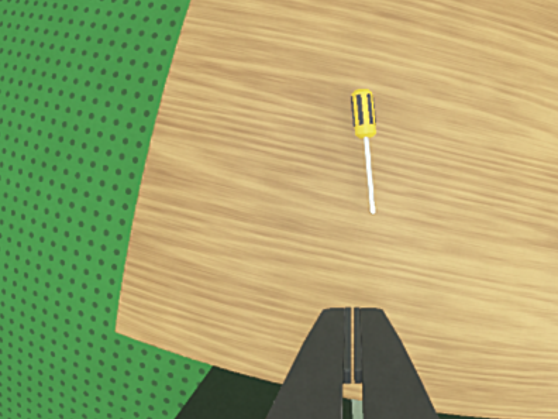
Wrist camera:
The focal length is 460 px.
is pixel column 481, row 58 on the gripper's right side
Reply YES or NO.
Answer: YES
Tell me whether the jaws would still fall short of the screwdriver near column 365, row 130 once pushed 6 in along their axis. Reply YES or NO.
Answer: YES
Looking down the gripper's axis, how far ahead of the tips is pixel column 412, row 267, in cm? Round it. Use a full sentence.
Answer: The along-axis distance from the fingertips to pixel column 412, row 267 works out to 25 cm.
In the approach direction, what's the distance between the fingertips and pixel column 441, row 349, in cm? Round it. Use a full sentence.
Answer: The forward offset of pixel column 441, row 349 from the gripper's fingertips along the gripper's pointing direction is 23 cm.
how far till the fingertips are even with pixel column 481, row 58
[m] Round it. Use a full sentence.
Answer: The axial distance from the jaws to pixel column 481, row 58 is 0.30 m.
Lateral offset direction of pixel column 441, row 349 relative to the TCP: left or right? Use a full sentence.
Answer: For alignment with pixel column 441, row 349, the direction of travel is right.
